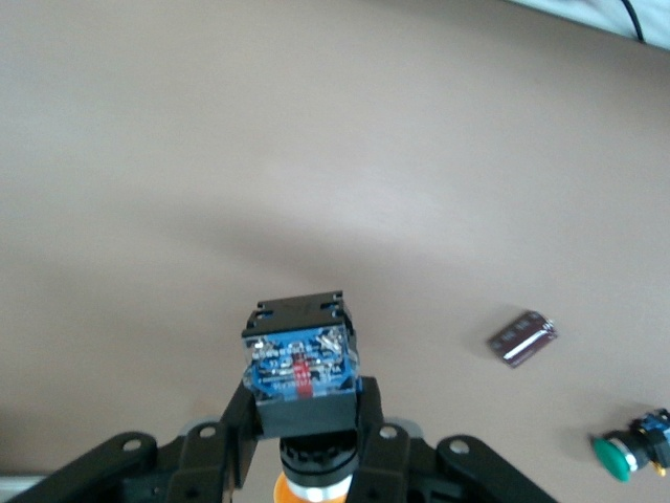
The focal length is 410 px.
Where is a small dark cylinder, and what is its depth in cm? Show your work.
Pixel: (521, 339)
Edges: (496, 357), (548, 318)
Apparent size = sqrt((548 - 496)^2 + (357 - 318)^2) = 65 px
Actual size: about 5.6 cm
Depth = focal length * actual size / apparent size = 410 * 5.6 / 65 = 35.3 cm
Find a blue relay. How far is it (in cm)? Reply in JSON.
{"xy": [300, 362], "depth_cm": 15.1}
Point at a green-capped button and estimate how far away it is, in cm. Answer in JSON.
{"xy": [629, 454], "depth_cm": 36.3}
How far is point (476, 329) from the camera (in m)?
0.38
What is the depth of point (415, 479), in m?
0.10
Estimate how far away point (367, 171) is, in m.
0.37
